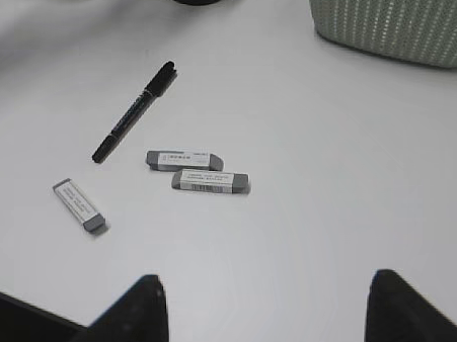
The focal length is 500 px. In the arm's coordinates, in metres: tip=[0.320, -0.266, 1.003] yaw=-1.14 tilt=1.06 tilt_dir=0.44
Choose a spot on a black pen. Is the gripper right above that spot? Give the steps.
Black pen: at (155, 90)
Spot straight below the gripper: below the picture
Offset right in the picture: about -0.107 m
Offset up in the picture: about 0.323 m
Picture right, in the arm's axes = (cos(yaw), sin(yaw)) = (cos(-1.14), sin(-1.14)) = (0.418, -0.909)
Picture up, in the arm's axes = (-sin(yaw), cos(yaw)) = (0.909, 0.418)
Move = offset right * picture right + offset up * picture up = -0.107 * (0.418, -0.909) + 0.323 * (0.909, 0.418) = (0.249, 0.232) m
Goal = tip + move = (0.320, -0.266) + (0.249, 0.232) = (0.569, -0.034) m
Distance to move = sqrt(0.249^2 + 0.232^2) = 0.340 m
Lined up (within 0.02 m)? 0.340 >= 0.02, so no
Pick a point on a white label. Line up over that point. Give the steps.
White label: at (67, 191)
Spot straight below the gripper: below the picture
Offset right in the picture: about -0.162 m
Offset up in the picture: about 0.202 m
Picture right, in the arm's axes = (cos(yaw), sin(yaw)) = (cos(-1.14), sin(-1.14)) = (0.418, -0.909)
Picture up, in the arm's axes = (-sin(yaw), cos(yaw)) = (0.909, 0.418)
Move = offset right * picture right + offset up * picture up = -0.162 * (0.418, -0.909) + 0.202 * (0.909, 0.418) = (0.116, 0.232) m
Goal = tip + move = (0.320, -0.266) + (0.116, 0.232) = (0.436, -0.034) m
Distance to move = sqrt(0.116^2 + 0.232^2) = 0.259 m
Lined up before the move (within 0.02 m)? 0.259 >= 0.02, so no
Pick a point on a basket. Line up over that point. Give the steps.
Basket: at (428, 24)
Spot straight below the gripper: below the picture
Offset right in the picture: about 0.151 m
Offset up in the picture: about 0.363 m
Picture right, in the arm's axes = (cos(yaw), sin(yaw)) = (cos(-1.14), sin(-1.14)) = (0.418, -0.909)
Picture up, in the arm's axes = (-sin(yaw), cos(yaw)) = (0.909, 0.418)
Move = offset right * picture right + offset up * picture up = 0.151 * (0.418, -0.909) + 0.363 * (0.909, 0.418) = (0.393, 0.014) m
Goal = tip + move = (0.320, -0.266) + (0.393, 0.014) = (0.713, -0.252) m
Distance to move = sqrt(0.393^2 + 0.014^2) = 0.393 m
Lined up before the move (within 0.02 m)? 0.393 >= 0.02, so no
